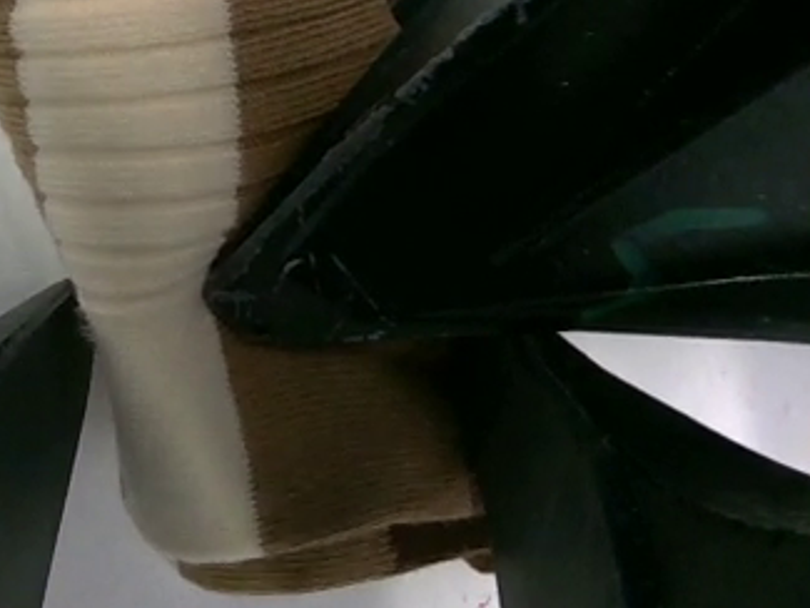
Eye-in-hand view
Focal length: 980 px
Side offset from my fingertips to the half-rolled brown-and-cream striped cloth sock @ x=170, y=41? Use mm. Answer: left: 10
